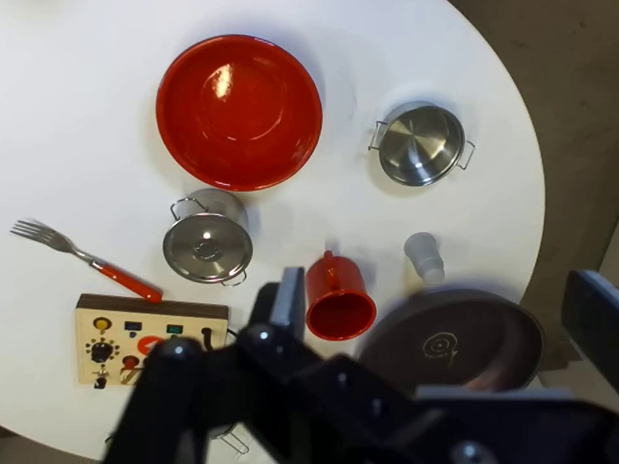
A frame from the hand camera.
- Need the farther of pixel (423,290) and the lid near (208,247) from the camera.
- It's pixel (423,290).
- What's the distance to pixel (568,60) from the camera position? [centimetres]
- About 130.5 centimetres from the camera.
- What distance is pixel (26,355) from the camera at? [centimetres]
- The depth is 71.2 centimetres.
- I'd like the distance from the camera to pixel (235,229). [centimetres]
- Roughly 54.2 centimetres.
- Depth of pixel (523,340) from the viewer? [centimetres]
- Approximately 72.2 centimetres.
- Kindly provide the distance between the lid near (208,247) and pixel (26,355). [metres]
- Estimated: 0.369 metres.
